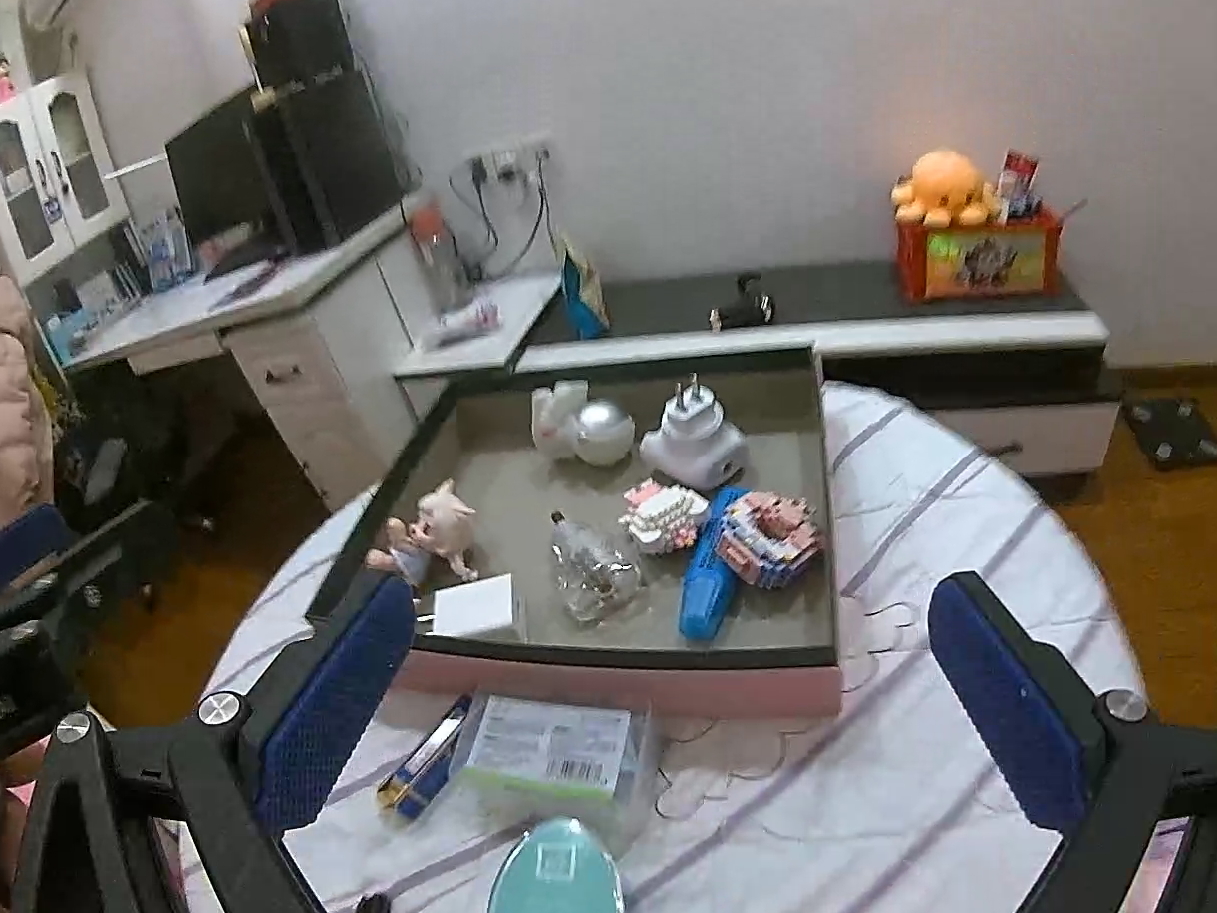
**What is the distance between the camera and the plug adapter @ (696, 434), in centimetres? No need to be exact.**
roughly 37 centimetres

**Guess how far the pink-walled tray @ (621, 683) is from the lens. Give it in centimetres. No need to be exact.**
roughly 25 centimetres

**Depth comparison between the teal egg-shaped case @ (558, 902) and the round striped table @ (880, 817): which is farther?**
the round striped table

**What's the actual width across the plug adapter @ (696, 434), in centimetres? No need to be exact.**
roughly 6 centimetres

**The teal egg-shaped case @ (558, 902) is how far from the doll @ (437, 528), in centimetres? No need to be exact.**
roughly 23 centimetres

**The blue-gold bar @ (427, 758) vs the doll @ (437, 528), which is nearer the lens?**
the blue-gold bar

